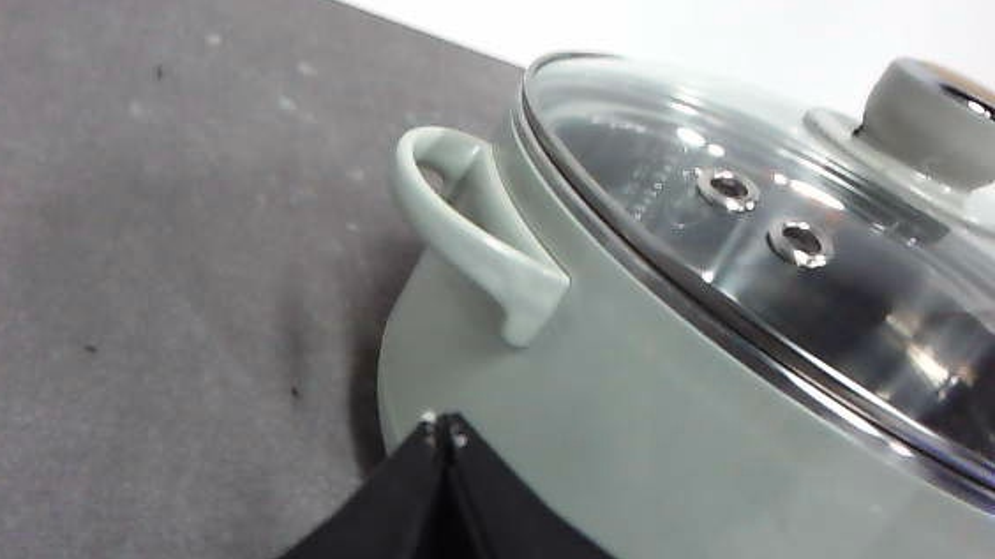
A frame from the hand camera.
(1) Tell me the along-axis distance from the gripper's tips to the pot located at (703, 297). Answer in mm.
Solution: 55
(2) Could you work out how far sideways the hand needs to shift to line up with the pot located at (703, 297) (mm)? Use signs: + is right.
Solution: +59
(3) As viewed from the wrist camera, by how much is the pot located at (703, 297) above or below the gripper's line (mm)? Positive means down.
Solution: -4
